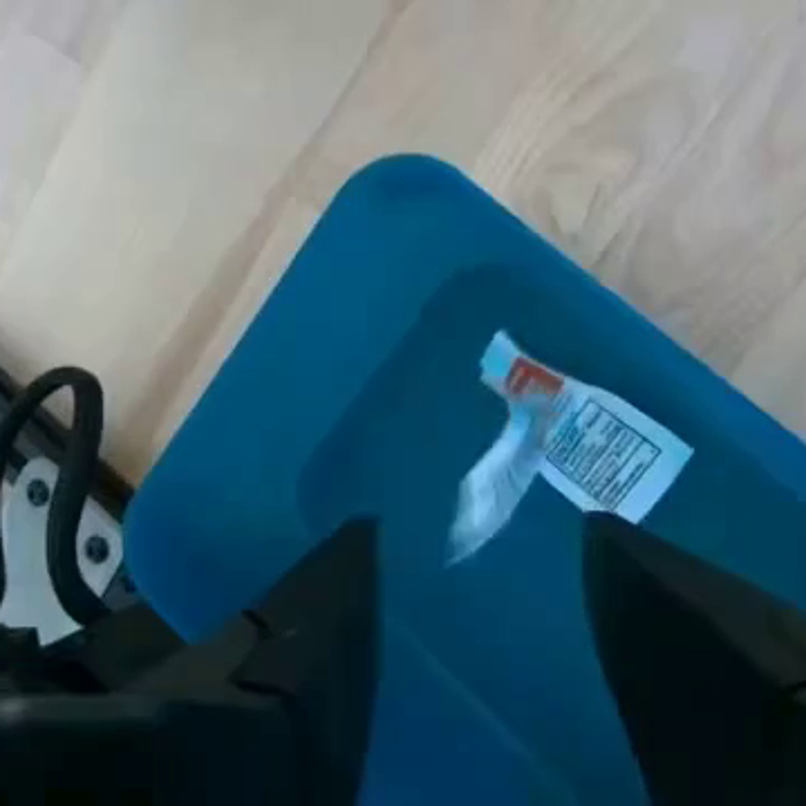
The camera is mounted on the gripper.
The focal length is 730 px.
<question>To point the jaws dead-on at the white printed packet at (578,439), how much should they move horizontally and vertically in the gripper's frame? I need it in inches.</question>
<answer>You'd move 1.5 in to the right and 0.9 in down.</answer>
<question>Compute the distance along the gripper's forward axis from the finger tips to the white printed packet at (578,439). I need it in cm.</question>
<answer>About 9.4 cm along the axis.</answer>
